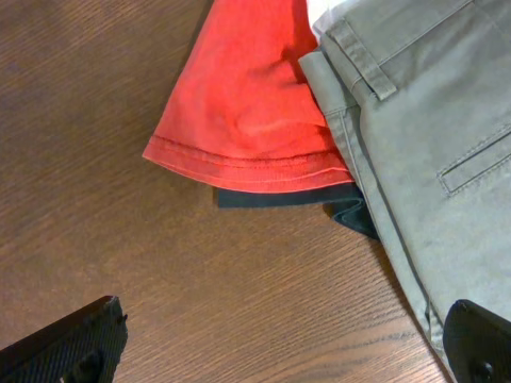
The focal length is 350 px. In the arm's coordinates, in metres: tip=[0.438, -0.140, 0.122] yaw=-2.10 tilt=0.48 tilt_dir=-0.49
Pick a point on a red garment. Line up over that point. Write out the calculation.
Red garment: at (243, 138)
Going straight down, the gripper lands at: (288, 253)
Offset right in the picture ≈ -0.029 m
Offset up in the picture ≈ 0.072 m
Picture right, in the arm's axes = (cos(yaw), sin(yaw)) = (cos(-2.10), sin(-2.10)) = (-0.505, -0.863)
Picture up, in the arm's axes = (-sin(yaw), cos(yaw)) = (0.863, -0.505)
Move = offset right × picture right + offset up × picture up = -0.029 × (-0.505, -0.863) + 0.072 × (0.863, -0.505) = (0.077, -0.011) m
Target = tip + move = (0.438, -0.140) + (0.077, -0.011) = (0.515, -0.151) m
Distance to move = √(0.077² + (-0.011)²) = 0.078 m
Lined up already (within 0.02 m)? 0.078 ≥ 0.02, so no
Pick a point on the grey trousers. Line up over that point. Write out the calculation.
Grey trousers: at (471, 89)
Going straight down, the gripper lands at: (288, 253)
Offset right in the picture ≈ 0.098 m
Offset up in the picture ≈ 0.093 m
Picture right, in the arm's axes = (cos(yaw), sin(yaw)) = (cos(-2.10), sin(-2.10)) = (-0.505, -0.863)
Picture up, in the arm's axes = (-sin(yaw), cos(yaw)) = (0.863, -0.505)
Move = offset right × picture right + offset up × picture up = 0.098 × (-0.505, -0.863) + 0.093 × (0.863, -0.505) = (0.031, -0.132) m
Target = tip + move = (0.438, -0.140) + (0.031, -0.132) = (0.469, -0.272) m
Distance to move = √(0.031² + (-0.132)²) = 0.136 m
Lined up already (within 0.02 m)? 0.136 ≥ 0.02, so no
